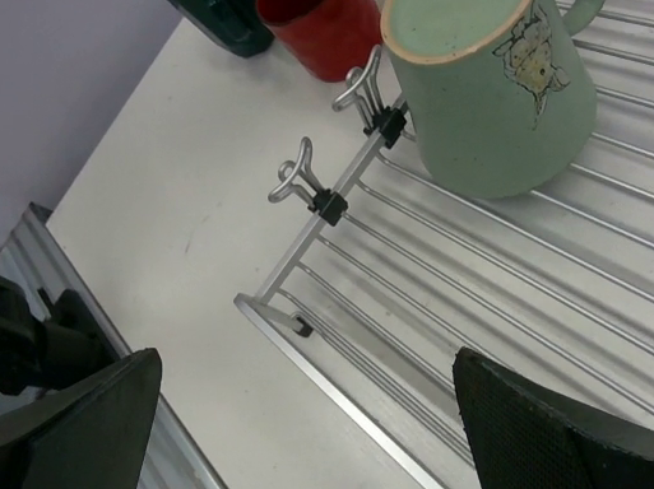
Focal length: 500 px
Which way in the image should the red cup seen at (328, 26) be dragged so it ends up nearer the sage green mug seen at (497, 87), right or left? right
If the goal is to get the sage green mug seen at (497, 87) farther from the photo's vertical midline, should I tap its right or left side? left
